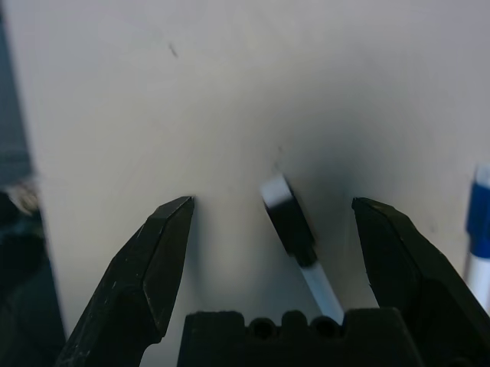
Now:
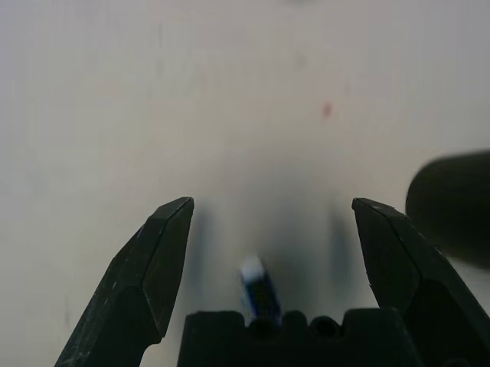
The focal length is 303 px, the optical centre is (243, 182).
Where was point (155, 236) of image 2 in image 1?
on the gripper
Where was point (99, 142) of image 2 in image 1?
out of view
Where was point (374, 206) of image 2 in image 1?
on the gripper
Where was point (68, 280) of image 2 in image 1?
[289, 124]
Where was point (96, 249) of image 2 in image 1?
[330, 97]
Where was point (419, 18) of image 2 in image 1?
out of view
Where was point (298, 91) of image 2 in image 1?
out of view
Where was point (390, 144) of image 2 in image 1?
out of view
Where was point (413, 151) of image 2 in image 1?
out of view
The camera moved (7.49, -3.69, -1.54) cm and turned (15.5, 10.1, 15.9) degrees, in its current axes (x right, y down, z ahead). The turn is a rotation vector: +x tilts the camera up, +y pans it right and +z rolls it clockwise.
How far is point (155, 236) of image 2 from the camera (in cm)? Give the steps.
Same point in image 1: it moves with the camera, so can't triangulate
Depth ~ 9.0 cm
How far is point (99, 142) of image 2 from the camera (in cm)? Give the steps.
Same point in image 1: out of view, so can't triangulate
Depth ~ 13.9 cm
